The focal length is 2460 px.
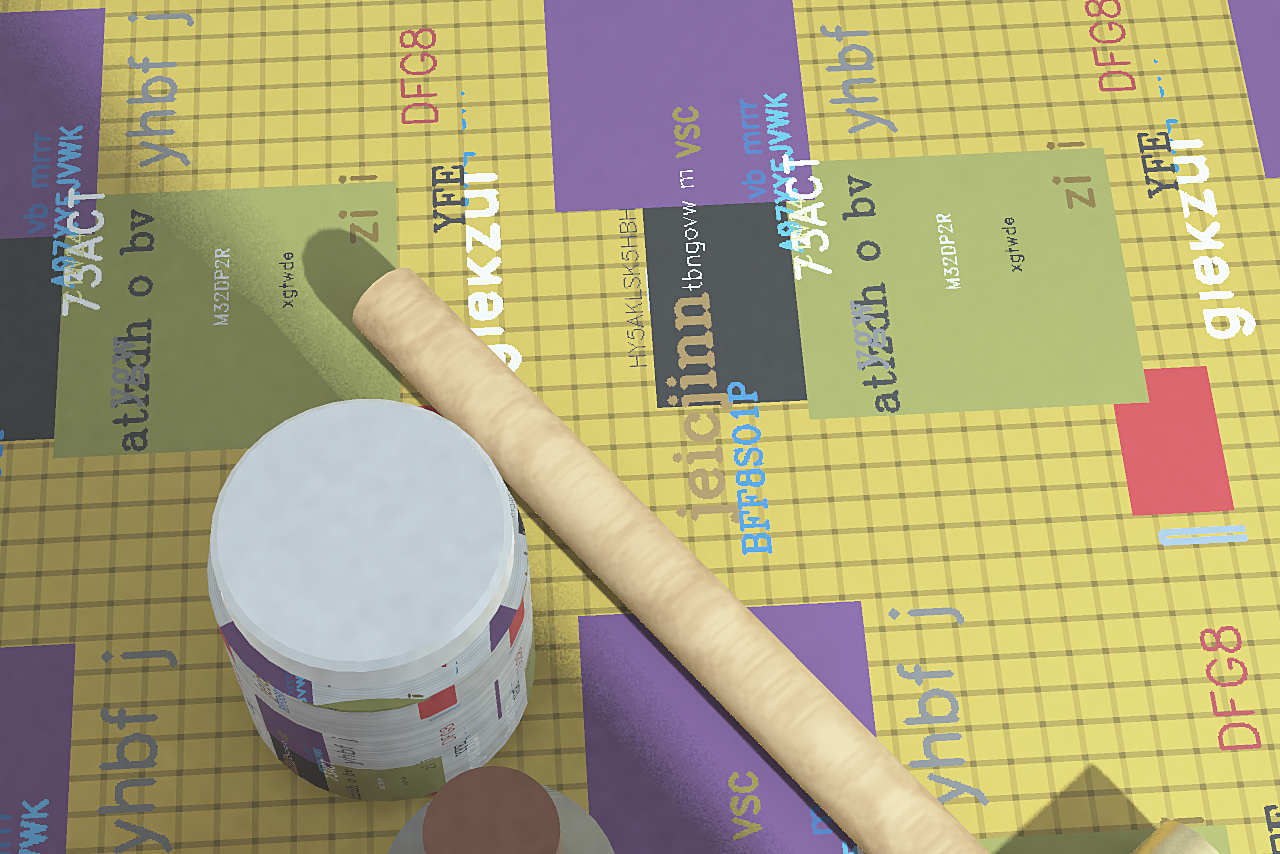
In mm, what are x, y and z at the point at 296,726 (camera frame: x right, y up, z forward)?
(-91, -79, 653)

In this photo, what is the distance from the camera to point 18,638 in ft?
2.364

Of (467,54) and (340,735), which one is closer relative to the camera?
(340,735)

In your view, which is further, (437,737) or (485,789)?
(437,737)

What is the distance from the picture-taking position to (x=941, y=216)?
79.2 centimetres

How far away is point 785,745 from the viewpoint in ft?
2.250

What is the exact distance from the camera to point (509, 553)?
63.1cm

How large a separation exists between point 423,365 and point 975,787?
0.671 ft

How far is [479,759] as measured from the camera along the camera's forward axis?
2.268ft

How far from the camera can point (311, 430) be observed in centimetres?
64.5

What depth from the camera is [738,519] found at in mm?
741

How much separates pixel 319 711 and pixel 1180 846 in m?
0.235

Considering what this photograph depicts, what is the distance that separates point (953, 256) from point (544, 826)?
0.310 meters

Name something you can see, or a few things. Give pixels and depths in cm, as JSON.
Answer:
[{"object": "jar", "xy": [374, 598], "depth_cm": 62.3}]

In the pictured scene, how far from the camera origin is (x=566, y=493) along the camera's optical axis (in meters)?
0.717

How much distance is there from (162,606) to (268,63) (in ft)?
0.646

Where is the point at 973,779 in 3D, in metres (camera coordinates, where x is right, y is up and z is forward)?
(0.095, -0.101, 0.703)

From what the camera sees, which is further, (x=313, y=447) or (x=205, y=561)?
(x=205, y=561)
